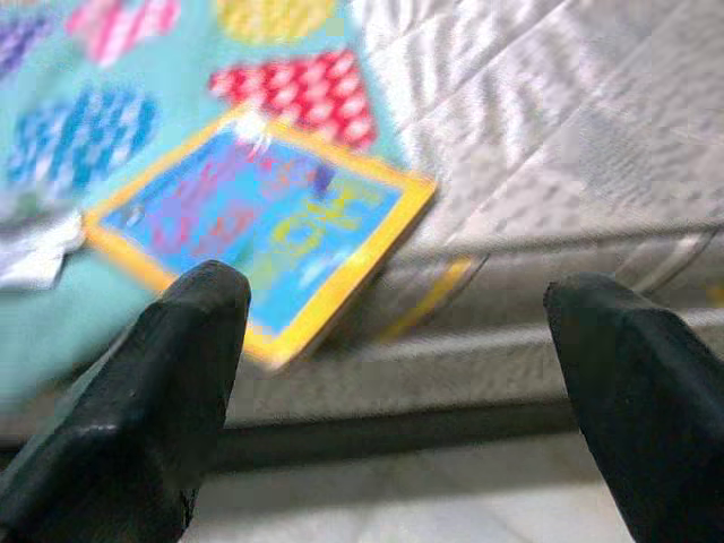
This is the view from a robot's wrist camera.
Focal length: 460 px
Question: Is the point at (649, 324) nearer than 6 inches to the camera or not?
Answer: Yes

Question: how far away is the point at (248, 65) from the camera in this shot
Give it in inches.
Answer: The estimated depth of the point at (248, 65) from the camera is 18.1 inches.

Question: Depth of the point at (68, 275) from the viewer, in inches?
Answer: The point at (68, 275) has a depth from the camera of 12.5 inches.

